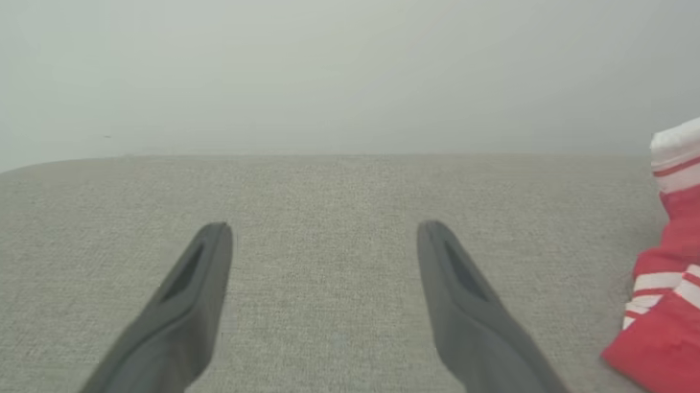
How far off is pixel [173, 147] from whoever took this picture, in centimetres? around 66.8 centimetres
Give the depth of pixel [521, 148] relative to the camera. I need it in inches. around 25.1 inches
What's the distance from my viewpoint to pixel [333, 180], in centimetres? around 39.4 centimetres
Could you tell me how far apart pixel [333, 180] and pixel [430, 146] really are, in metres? around 0.283 metres
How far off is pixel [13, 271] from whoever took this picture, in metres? around 0.296 metres
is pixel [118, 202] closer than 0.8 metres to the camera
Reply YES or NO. YES
